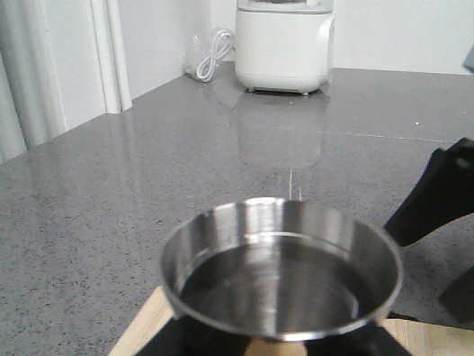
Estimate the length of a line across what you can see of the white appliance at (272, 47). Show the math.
Actual span: about 20.4 cm
Edge pixels: (236, 47), (332, 47)
Span in pixels = 332 - 236 = 96 px
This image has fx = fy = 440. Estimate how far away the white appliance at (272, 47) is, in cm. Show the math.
Depth = focal length * actual span / span in pixels = 440 * 20.4 / 96 = 93.5 cm
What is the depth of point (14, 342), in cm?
30.6
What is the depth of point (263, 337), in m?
0.07
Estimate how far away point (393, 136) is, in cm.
73.5
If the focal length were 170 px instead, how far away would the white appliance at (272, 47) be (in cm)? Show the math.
Depth = focal length * actual span / span in pixels = 170 * 20.4 / 96 = 36.1 cm
